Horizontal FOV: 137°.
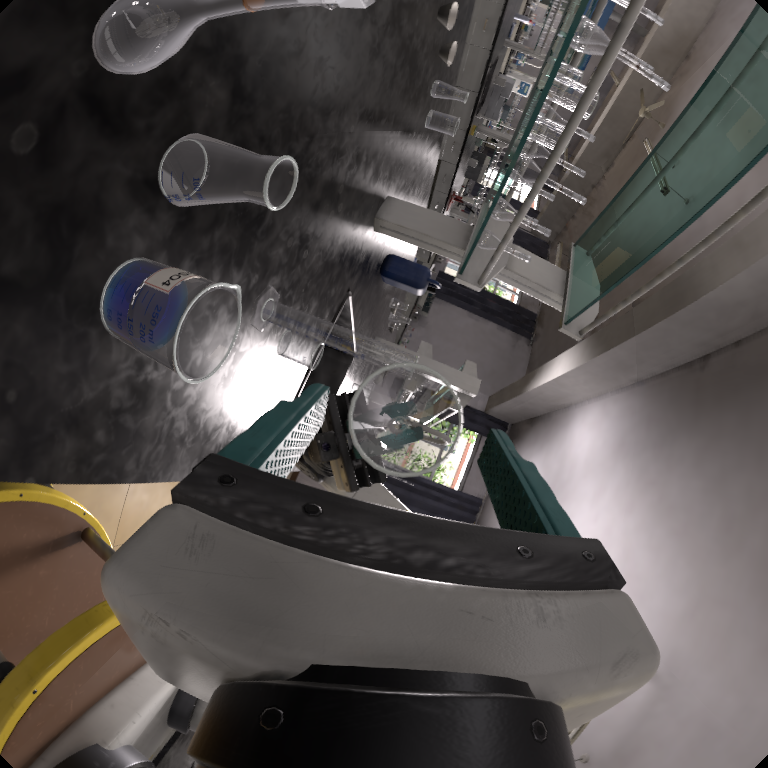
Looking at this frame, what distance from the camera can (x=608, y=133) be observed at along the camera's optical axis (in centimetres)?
335.1

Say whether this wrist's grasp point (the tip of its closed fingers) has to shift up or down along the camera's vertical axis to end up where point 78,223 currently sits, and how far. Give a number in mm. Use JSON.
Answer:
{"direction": "up", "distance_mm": 129}

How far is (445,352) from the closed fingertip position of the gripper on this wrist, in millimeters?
5622

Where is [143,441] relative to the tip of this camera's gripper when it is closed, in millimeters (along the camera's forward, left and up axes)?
(93, 273, -38)

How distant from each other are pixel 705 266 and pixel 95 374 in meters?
2.630

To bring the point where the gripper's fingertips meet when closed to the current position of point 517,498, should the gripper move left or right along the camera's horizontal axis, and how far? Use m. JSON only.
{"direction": "right", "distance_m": 0.043}

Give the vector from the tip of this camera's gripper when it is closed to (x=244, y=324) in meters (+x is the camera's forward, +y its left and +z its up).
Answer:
(0.231, 0.207, 0.107)

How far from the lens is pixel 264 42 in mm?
159

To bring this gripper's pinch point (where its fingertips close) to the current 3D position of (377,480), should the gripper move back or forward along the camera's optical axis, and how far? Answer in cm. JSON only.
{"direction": "forward", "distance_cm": 17.4}

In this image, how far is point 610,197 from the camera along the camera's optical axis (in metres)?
3.810

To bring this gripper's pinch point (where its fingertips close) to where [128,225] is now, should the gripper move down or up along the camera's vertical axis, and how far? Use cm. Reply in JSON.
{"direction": "up", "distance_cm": 14.3}

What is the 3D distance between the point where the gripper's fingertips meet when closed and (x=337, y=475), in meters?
0.205

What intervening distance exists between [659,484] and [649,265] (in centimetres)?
244.9

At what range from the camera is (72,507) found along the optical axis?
298 millimetres

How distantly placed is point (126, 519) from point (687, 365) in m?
3.992

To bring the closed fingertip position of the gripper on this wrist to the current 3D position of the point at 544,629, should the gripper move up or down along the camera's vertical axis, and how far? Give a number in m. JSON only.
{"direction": "down", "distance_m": 0.020}

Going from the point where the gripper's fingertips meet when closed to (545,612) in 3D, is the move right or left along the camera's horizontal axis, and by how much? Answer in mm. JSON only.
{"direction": "right", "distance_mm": 18}

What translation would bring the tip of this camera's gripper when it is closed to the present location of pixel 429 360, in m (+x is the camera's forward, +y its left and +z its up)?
(1.636, -0.247, 0.159)

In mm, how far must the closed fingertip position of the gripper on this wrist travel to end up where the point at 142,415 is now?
274

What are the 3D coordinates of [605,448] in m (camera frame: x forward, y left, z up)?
(2.613, -2.186, -0.636)
